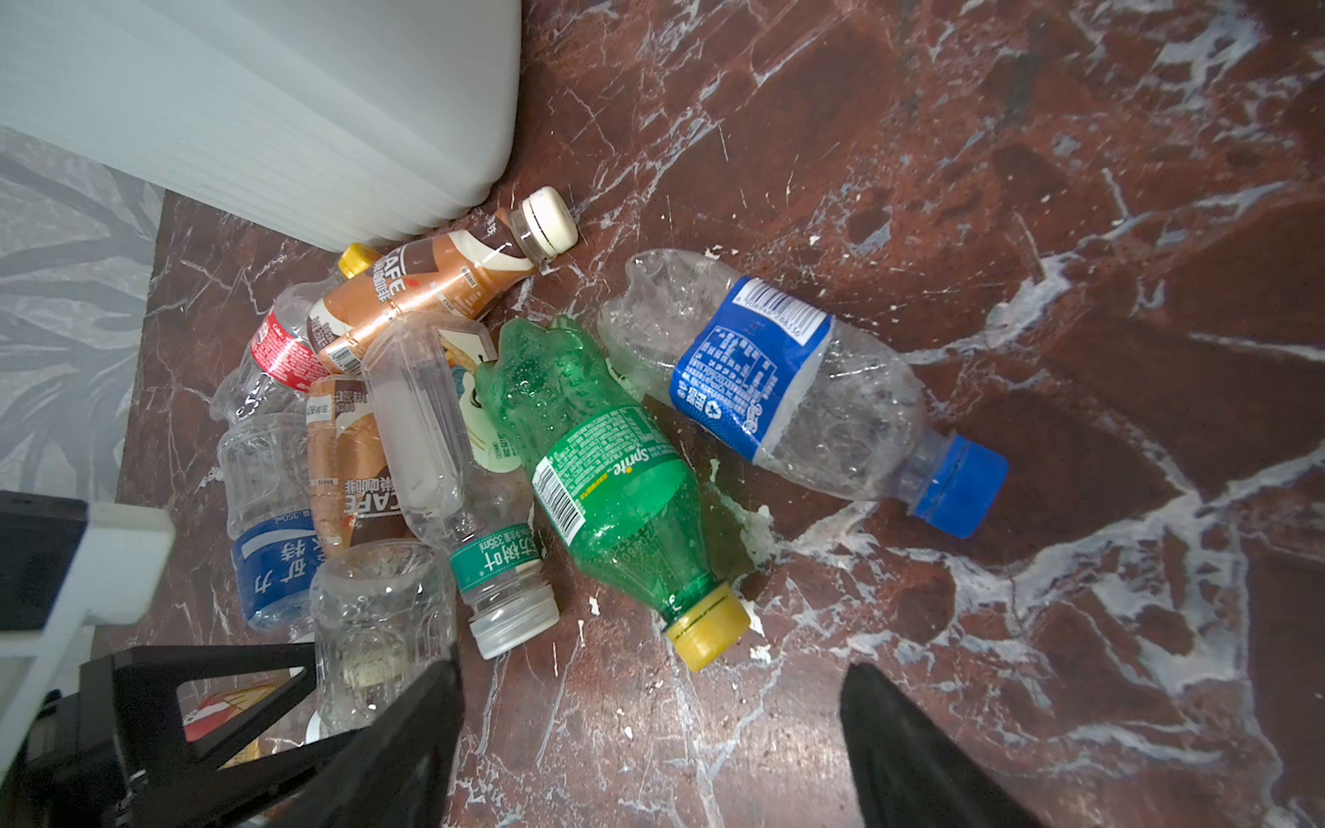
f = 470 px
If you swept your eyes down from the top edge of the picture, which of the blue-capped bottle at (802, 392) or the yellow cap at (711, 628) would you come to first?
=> The blue-capped bottle.
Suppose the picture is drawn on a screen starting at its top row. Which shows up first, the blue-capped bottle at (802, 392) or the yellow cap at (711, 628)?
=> The blue-capped bottle.
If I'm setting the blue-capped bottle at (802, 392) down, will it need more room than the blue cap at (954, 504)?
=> Yes.
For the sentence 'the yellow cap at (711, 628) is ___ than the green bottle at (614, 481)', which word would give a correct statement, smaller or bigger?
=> Smaller.
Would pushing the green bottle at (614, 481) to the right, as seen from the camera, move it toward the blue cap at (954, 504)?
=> Yes.
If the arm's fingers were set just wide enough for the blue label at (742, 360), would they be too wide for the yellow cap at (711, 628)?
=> Yes.
